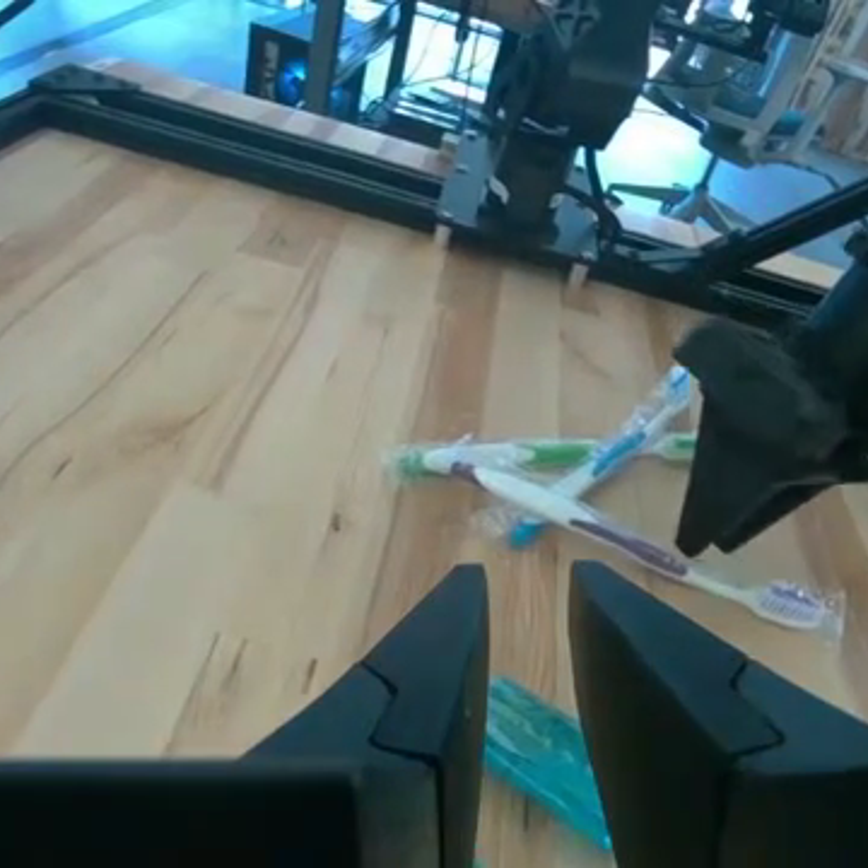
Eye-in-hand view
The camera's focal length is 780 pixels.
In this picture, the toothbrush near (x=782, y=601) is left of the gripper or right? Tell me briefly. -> The lateral correction needed for the toothbrush near (x=782, y=601) is to the right.
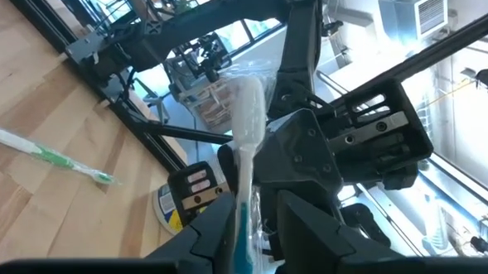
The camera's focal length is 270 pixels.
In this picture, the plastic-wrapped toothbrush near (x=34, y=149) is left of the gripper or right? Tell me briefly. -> The lateral correction needed for the plastic-wrapped toothbrush near (x=34, y=149) is to the left.
